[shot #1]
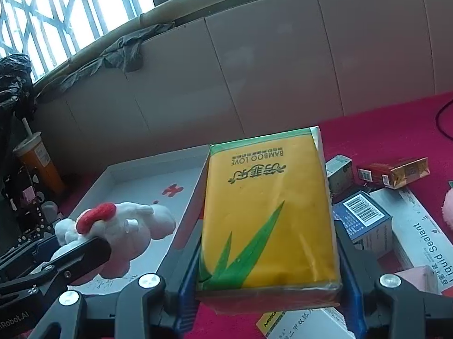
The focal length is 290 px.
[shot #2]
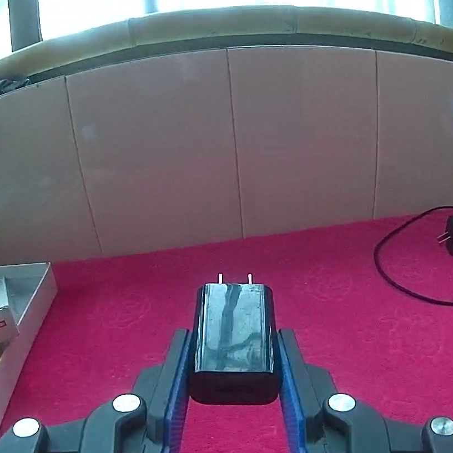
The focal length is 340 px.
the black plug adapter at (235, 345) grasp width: 2.7 centimetres.
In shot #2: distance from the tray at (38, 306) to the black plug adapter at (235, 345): 30.3 centimetres.
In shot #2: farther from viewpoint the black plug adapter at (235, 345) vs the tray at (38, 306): The tray.
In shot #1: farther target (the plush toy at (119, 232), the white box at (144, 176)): The white box.
